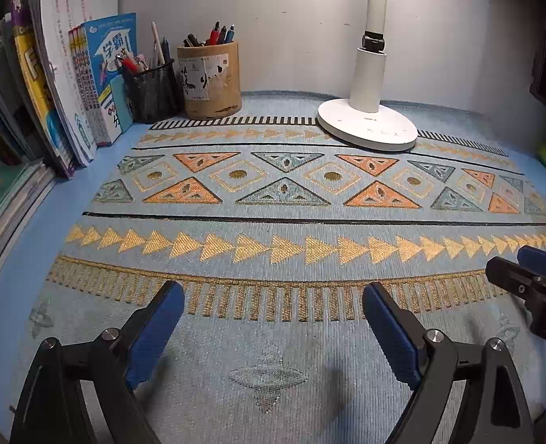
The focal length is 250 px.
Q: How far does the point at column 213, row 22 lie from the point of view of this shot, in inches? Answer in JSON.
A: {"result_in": 12.1}
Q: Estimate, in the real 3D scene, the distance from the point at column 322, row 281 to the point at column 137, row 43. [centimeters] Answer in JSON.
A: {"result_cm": 49.0}
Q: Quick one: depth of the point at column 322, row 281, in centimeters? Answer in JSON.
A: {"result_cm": 17.1}
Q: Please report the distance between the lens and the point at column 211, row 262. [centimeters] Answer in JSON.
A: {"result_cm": 18.2}
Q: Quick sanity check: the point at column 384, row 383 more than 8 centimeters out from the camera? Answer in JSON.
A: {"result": true}
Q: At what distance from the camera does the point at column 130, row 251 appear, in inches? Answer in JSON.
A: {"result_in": 7.4}
